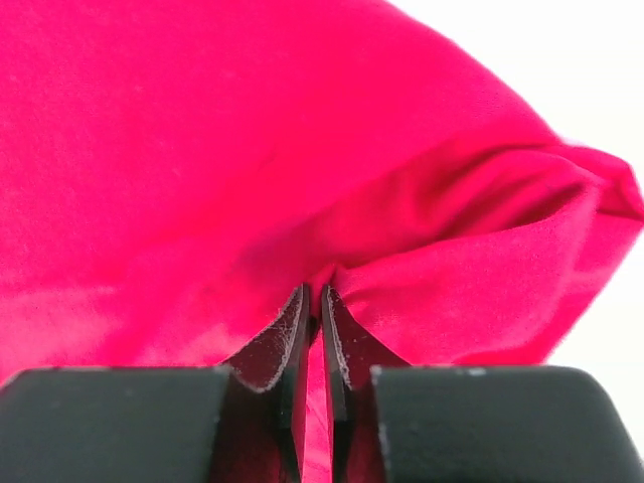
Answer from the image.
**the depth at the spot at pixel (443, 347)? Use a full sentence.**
From the viewpoint of this photo, the spot at pixel (443, 347) is 16.0 centimeters away.

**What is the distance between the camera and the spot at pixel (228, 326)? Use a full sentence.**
From the lens, the spot at pixel (228, 326) is about 15.4 centimeters away.

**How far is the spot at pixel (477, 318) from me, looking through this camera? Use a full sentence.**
The distance between the lens and the spot at pixel (477, 318) is 15.8 centimeters.

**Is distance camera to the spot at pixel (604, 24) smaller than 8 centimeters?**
no

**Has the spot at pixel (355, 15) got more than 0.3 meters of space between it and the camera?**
no

